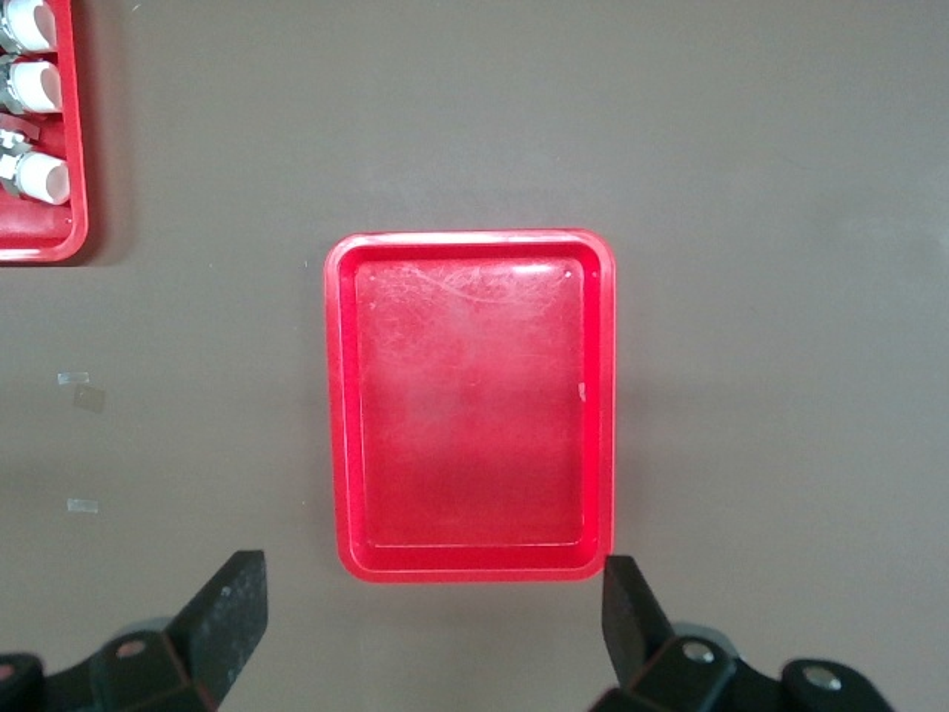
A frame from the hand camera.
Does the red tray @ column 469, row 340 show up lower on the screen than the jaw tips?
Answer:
No.
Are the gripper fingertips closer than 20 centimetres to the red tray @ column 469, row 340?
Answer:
No.
